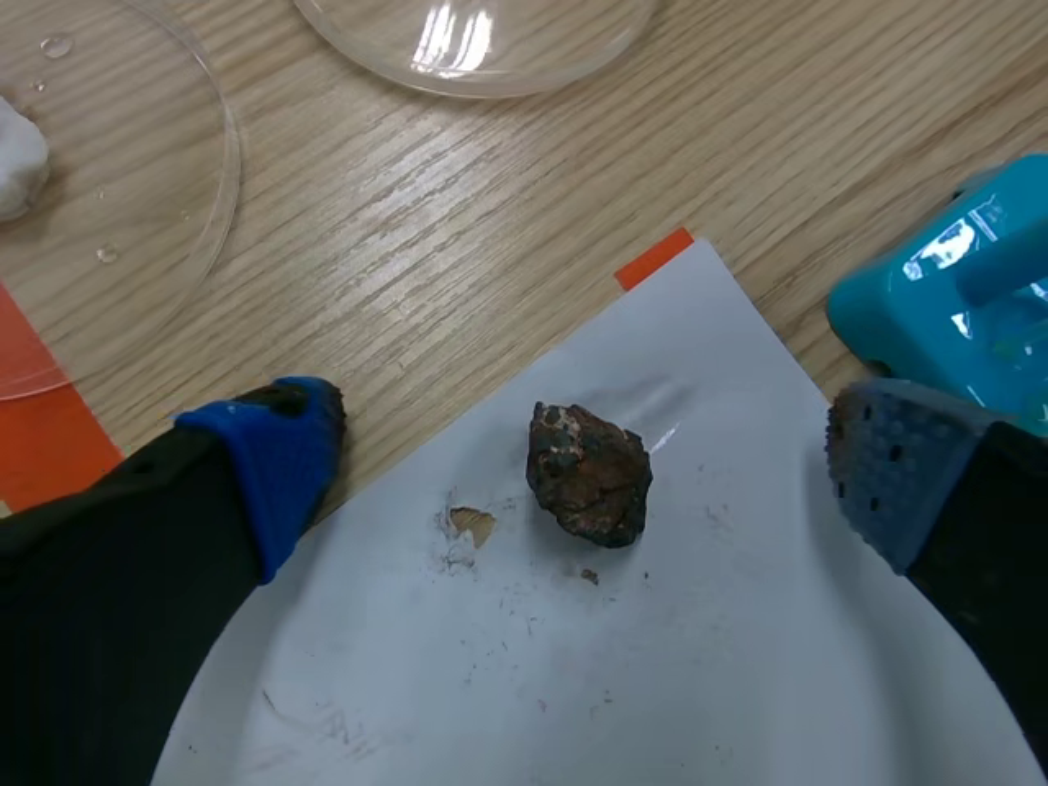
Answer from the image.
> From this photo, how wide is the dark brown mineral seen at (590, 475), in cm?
around 2.1 cm
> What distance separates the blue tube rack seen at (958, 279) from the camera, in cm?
around 12.1 cm
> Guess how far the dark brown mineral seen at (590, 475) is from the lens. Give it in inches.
around 4.1 in
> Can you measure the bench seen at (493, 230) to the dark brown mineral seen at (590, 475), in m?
around 0.058 m
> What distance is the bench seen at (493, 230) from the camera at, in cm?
around 13.2 cm
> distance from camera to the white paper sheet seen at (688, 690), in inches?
around 4.6 in
